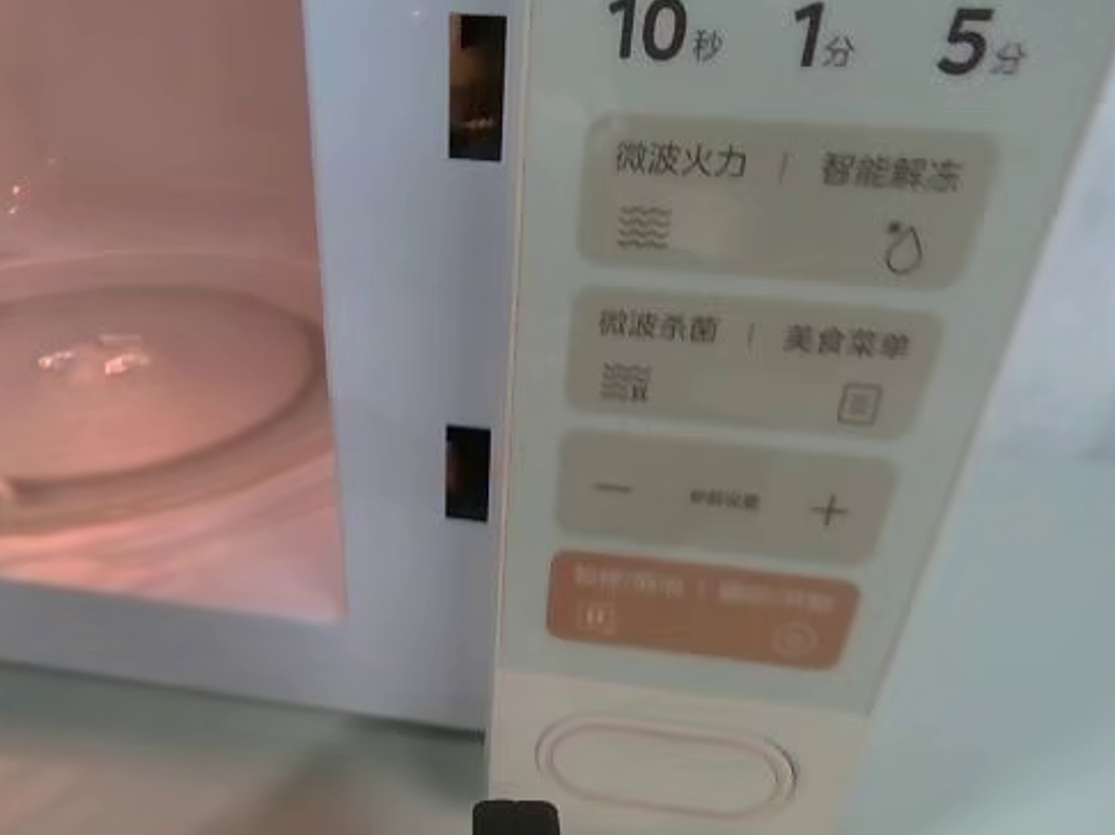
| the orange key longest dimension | 5.9 cm |
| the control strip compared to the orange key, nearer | the control strip |
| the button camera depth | 20.5 cm |
